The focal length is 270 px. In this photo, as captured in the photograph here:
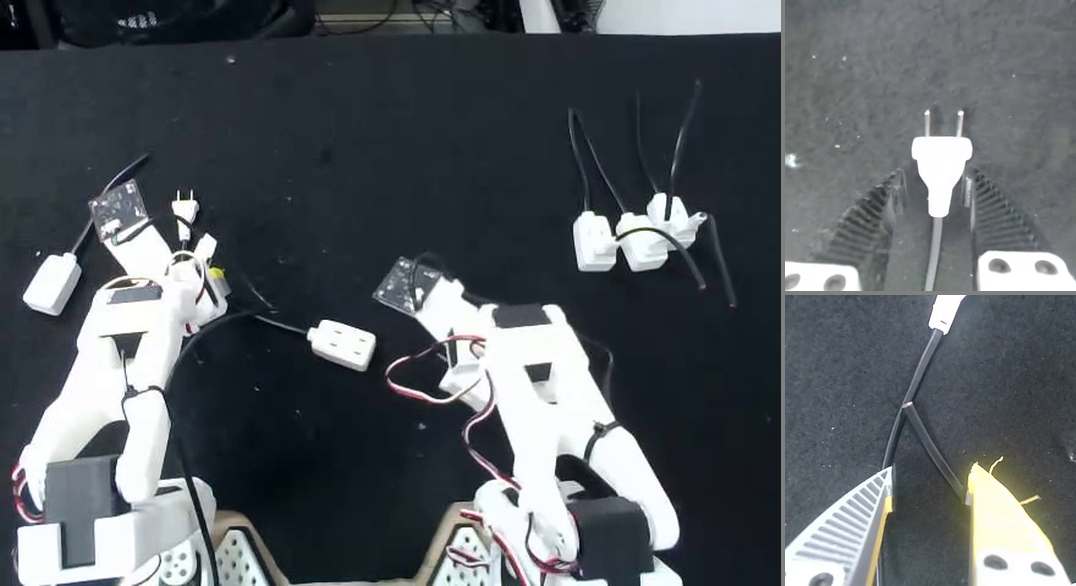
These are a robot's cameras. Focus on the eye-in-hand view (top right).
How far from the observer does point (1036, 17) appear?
0.101 metres

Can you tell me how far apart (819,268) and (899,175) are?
51mm

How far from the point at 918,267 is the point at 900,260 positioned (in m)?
0.011

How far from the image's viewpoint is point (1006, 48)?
0.105 m

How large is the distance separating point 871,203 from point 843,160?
2.7 centimetres

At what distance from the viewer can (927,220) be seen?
0.441 feet

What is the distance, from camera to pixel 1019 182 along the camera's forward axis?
5.11 inches

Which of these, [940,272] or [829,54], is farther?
[940,272]

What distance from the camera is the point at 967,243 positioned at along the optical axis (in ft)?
0.467

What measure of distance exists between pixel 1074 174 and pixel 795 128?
0.411 feet

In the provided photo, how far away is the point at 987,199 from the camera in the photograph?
0.104 m

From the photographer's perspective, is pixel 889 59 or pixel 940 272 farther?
pixel 940 272

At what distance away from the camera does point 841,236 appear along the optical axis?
0.088 m

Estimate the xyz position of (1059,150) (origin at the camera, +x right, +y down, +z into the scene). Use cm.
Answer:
(5.8, 0.2, 12.4)

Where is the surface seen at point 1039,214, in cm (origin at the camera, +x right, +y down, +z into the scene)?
(5.4, 3.5, 13.8)

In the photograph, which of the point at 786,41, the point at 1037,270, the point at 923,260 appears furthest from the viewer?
the point at 923,260

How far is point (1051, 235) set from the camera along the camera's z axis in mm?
144

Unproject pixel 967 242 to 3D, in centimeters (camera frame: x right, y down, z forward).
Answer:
(1.9, 5.0, 14.2)

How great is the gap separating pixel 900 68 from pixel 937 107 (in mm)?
21

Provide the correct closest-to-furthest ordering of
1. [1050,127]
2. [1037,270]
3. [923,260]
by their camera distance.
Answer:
[1037,270], [1050,127], [923,260]

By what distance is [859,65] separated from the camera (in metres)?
0.104

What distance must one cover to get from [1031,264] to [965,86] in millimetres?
67

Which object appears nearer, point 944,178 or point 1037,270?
point 1037,270
